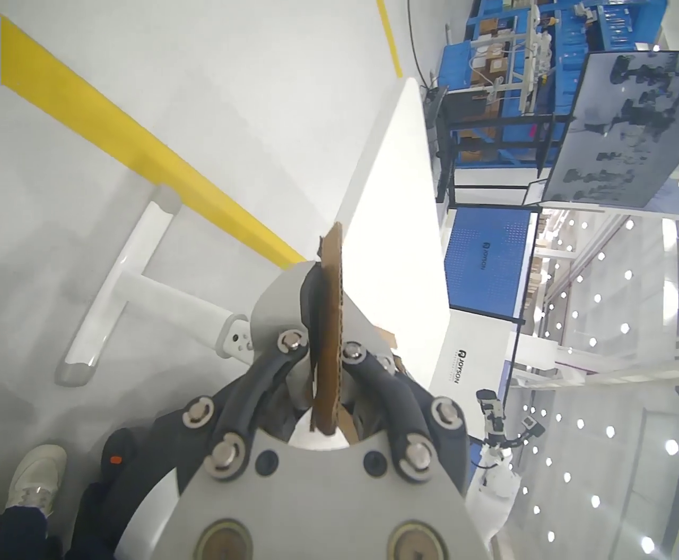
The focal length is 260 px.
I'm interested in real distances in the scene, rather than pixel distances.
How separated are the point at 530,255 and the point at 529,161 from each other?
1.154 meters

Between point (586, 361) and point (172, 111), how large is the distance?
19.987ft

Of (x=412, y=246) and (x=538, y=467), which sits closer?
(x=412, y=246)

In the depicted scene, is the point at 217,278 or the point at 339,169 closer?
the point at 217,278

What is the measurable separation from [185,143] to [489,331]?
3505 mm

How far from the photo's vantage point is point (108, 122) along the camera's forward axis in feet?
1.621

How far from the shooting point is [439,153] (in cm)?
241.7

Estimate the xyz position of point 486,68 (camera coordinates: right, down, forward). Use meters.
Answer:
(1.797, -2.403, 2.627)

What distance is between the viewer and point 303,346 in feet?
0.297

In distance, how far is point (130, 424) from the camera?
620mm

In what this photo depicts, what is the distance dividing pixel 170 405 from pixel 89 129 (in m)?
0.698

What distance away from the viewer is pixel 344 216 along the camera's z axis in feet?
0.630

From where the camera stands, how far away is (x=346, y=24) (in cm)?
105.9

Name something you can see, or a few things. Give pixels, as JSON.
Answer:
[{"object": "board", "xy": [331, 329]}]

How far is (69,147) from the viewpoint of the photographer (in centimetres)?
45.0

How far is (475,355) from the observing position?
119.20 inches

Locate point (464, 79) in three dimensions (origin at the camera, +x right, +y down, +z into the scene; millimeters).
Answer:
(1263, -1851, 2167)

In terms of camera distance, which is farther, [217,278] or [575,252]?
[575,252]
